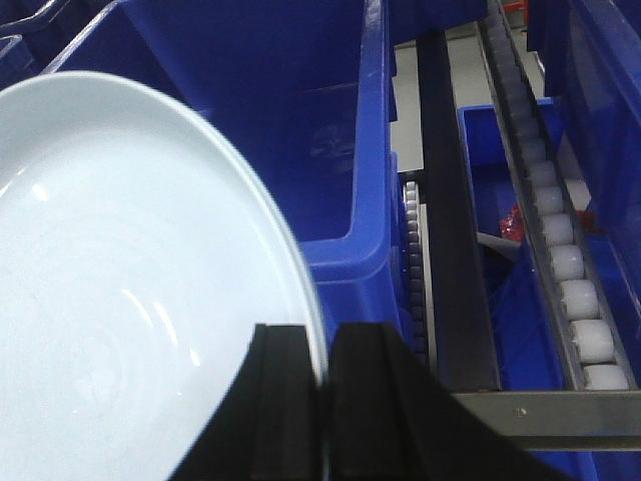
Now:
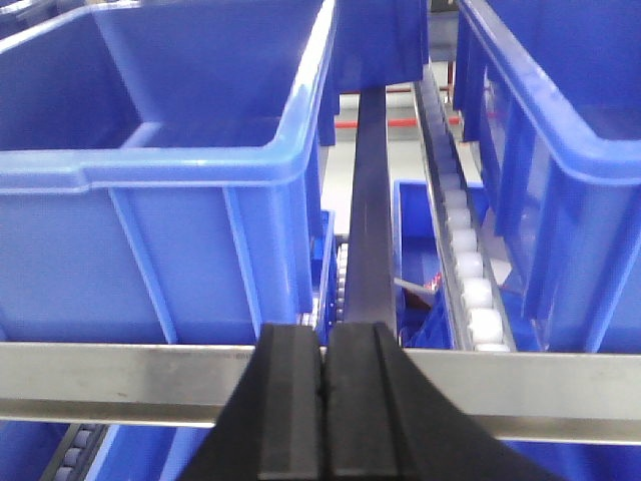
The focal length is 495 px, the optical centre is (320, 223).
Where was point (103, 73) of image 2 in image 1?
[145, 69]
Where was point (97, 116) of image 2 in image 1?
hidden
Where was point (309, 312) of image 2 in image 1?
hidden
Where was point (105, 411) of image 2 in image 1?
hidden
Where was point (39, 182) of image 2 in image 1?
hidden
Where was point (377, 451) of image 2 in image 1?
on the gripper
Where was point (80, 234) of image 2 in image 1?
hidden
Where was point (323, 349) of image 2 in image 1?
on the gripper
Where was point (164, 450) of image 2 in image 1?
hidden
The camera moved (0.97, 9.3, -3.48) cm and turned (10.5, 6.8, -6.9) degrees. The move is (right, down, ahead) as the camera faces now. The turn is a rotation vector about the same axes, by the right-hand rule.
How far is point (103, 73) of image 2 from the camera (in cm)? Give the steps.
Same point in image 1: (145, 69)
Lens distortion: small
Without the rotation = (145, 69) rotated by (-10.5, -6.8, 6.9) degrees = (100, 136)
Shift in y = 136 - 73 = 63 px
Pixels from centre = 136 - 223 = -87 px
Depth = (focal length · move down - pixels from centre · move ahead) / shift = (495 · 9.3 - (-87) · (-3.48)) / 63 = (4603.5 - 302.76) / 63 = 4300.74 / 63 = 68.3 cm
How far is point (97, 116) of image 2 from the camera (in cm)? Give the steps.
Same point in image 1: hidden, so can't triangulate
Estimated depth ≈ 67.3 cm
